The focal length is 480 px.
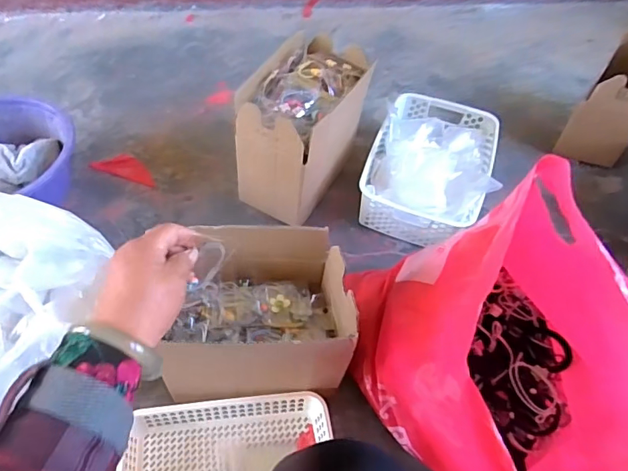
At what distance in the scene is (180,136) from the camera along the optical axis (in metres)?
0.978

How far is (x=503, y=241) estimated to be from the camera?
1.547 ft

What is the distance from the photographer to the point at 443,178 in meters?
0.810

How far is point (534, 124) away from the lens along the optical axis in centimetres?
109.4

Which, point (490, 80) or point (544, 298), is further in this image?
point (490, 80)

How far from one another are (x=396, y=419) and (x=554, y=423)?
0.595 ft

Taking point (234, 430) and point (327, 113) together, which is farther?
point (327, 113)

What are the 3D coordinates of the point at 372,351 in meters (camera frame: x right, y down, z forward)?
(0.077, 0.158, 0.654)

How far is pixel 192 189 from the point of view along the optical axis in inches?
35.27

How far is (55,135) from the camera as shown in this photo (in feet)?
2.862

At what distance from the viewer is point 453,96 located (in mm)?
1185

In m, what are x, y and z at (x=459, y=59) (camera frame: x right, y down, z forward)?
(0.361, -0.442, 1.269)

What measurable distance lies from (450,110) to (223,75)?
0.526m

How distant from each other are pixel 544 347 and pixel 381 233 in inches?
12.66

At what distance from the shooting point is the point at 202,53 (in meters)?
1.189

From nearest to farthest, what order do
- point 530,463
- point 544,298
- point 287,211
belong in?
point 530,463, point 544,298, point 287,211

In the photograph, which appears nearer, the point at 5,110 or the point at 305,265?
the point at 305,265

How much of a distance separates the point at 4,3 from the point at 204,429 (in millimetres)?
1256

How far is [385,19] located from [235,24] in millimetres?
408

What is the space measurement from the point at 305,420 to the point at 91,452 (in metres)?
0.403

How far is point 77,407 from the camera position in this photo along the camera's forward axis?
0.286 metres

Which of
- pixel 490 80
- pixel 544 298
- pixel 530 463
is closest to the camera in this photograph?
pixel 530 463

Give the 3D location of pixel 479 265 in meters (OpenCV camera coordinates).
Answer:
(0.166, 0.031, 0.507)
